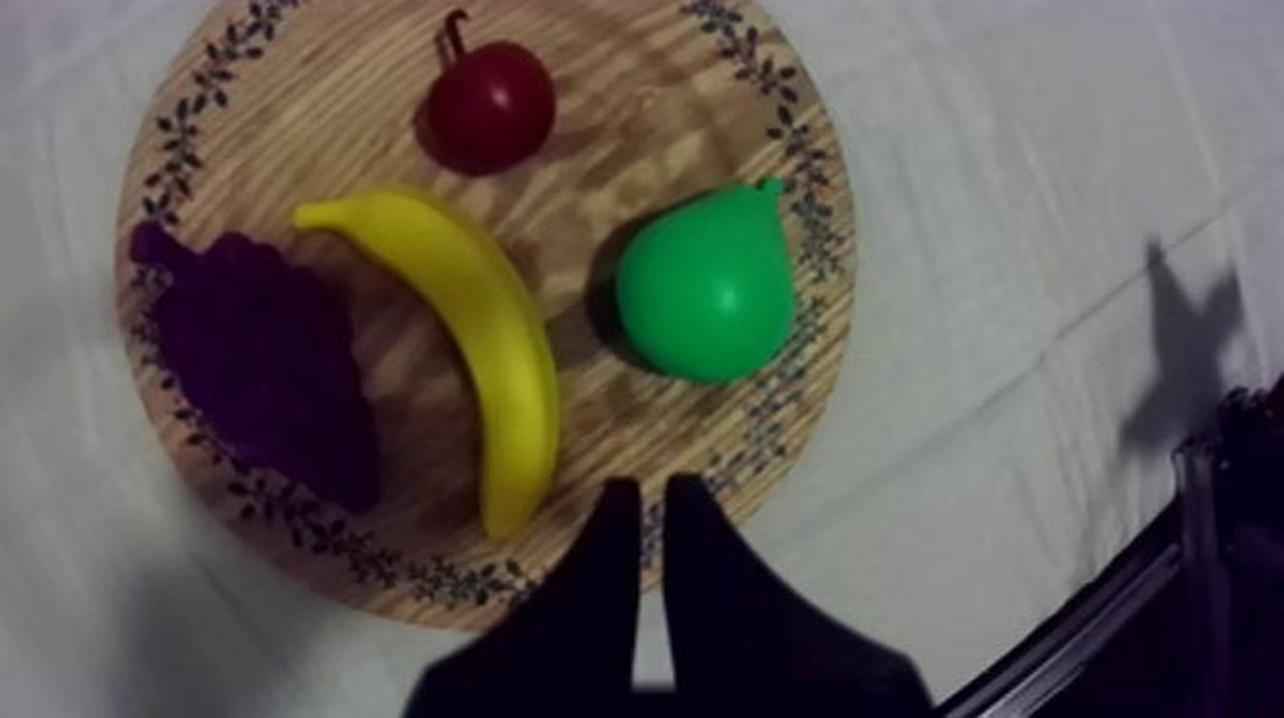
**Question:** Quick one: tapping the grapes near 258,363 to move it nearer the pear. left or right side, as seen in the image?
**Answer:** left

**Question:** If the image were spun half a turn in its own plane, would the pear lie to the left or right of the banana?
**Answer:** left

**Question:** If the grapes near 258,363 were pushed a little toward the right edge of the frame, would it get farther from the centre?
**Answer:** no

